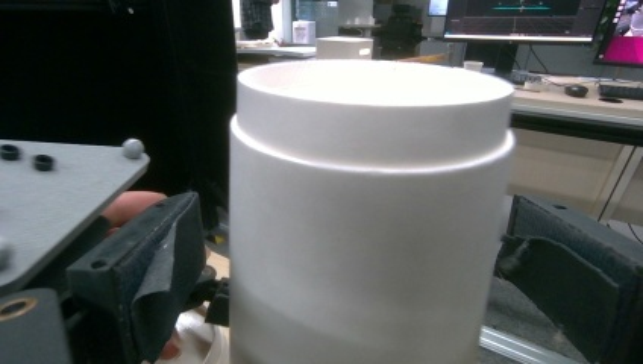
What's the distance to the spot at x=542, y=79 from the camera position?
1) 1.12m 2) 2.31m 3) 1.61m 4) 0.78m

3

What is the depth value of the spot at x=281, y=331?
1) 0.06m 2) 0.14m 3) 0.30m

1

How far away from the viewer does the spot at x=181, y=100 sit?
1) 1.32m 2) 0.65m

1

What depth does the camera see the spot at x=122, y=40 at?
1) 0.74m 2) 1.18m

2

